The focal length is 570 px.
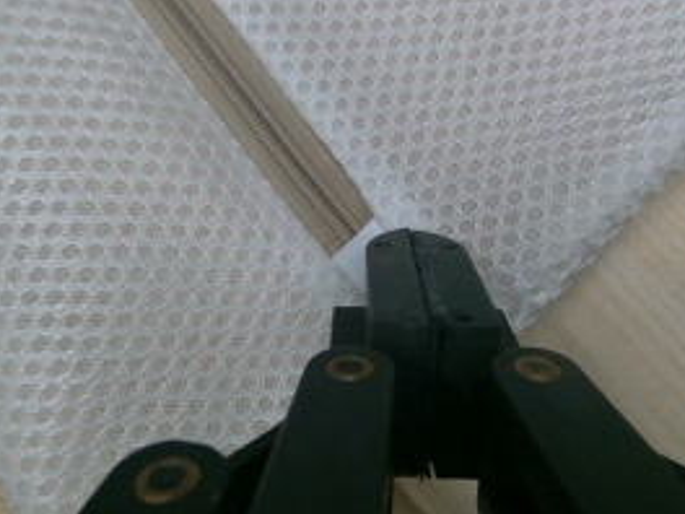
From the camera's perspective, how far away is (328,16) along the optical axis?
0.119 m

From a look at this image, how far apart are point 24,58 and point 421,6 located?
85 millimetres

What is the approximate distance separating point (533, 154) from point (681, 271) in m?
0.036

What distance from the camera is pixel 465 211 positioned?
9.6 centimetres

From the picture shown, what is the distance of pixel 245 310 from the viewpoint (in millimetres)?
96

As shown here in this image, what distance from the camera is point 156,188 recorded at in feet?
0.355

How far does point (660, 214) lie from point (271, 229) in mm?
77

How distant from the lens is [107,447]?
9.7 centimetres

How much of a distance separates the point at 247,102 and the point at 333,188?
0.088 ft

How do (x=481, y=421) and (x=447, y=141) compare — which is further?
(x=447, y=141)

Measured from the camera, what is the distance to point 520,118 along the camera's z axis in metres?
0.110

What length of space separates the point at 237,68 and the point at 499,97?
0.181ft

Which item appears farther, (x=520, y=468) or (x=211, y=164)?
(x=211, y=164)

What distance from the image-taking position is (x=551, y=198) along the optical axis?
0.104 metres

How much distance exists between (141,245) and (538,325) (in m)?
0.071

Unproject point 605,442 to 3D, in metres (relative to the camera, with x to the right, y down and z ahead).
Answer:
(0.027, 0.019, 0.056)

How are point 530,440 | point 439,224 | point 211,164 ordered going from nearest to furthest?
point 530,440, point 439,224, point 211,164

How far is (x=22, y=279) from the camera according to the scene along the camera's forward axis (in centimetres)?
10.2

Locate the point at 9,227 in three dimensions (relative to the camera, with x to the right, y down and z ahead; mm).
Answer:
(-60, -5, 104)

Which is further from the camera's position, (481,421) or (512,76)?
(512,76)

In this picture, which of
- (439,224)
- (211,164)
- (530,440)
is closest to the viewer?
(530,440)

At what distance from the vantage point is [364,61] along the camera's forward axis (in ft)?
0.383

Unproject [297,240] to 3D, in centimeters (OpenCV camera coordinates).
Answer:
(-0.9, -0.3, 11.4)
